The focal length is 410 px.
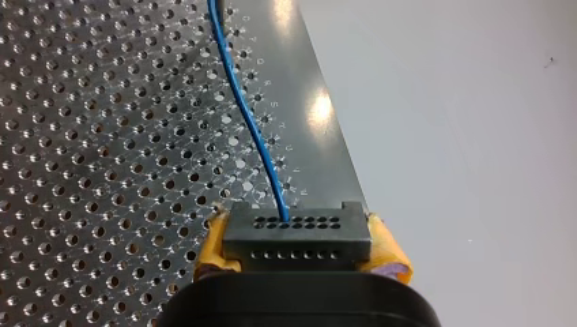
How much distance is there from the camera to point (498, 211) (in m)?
0.38

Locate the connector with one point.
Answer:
[297,230]

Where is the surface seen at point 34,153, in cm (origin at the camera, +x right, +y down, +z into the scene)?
(-19.8, -1.7, 32.0)

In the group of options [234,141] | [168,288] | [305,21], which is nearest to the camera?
[168,288]

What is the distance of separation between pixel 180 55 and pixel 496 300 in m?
0.35

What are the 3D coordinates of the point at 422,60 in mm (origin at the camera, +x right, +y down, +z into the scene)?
(127, -110, 394)

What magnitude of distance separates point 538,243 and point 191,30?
37.0cm

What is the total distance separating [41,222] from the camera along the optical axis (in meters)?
0.32

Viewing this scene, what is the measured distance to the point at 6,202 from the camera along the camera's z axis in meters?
0.31

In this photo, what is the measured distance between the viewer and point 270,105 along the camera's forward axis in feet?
1.15

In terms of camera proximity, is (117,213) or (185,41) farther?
(185,41)

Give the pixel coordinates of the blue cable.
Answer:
(248, 116)

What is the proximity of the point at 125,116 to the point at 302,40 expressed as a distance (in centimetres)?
16.4

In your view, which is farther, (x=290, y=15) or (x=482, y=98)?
(x=482, y=98)

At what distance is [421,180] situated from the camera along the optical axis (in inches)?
14.79

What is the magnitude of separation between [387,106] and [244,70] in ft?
0.44

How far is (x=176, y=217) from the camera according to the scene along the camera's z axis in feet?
1.07

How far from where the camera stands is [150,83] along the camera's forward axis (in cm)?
33.9

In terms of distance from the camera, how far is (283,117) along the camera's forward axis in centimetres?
35.1
